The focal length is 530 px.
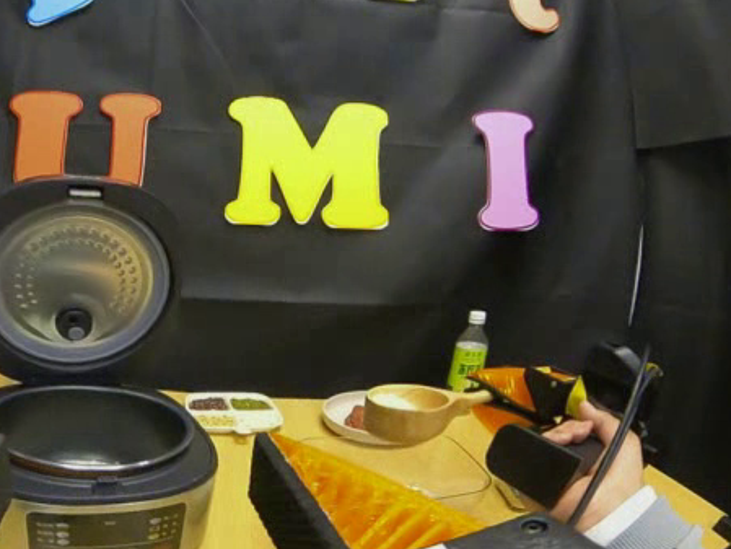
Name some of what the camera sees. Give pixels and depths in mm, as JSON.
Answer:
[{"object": "open rice cooker", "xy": [96, 481], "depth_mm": 329}]

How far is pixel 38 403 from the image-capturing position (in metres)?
0.43

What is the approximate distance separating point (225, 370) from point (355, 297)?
325 mm

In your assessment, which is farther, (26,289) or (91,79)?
(91,79)

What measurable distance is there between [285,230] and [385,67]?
1.583ft

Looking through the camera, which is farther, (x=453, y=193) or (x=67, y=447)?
(x=453, y=193)

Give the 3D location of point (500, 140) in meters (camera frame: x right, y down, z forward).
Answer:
(0.345, -0.337, 1.192)

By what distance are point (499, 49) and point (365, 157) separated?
0.50 m

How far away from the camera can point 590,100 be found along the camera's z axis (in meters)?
1.25

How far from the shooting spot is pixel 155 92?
3.129 feet

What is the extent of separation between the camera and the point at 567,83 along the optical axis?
1232 mm

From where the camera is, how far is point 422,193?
1154 millimetres

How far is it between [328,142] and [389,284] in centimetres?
36.8

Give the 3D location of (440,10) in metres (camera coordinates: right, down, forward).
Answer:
(0.245, -0.705, 1.141)

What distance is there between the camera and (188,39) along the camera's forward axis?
0.96m

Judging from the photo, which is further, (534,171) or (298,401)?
(534,171)

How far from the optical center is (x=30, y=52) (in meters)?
0.84

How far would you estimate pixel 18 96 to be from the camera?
84.1 centimetres
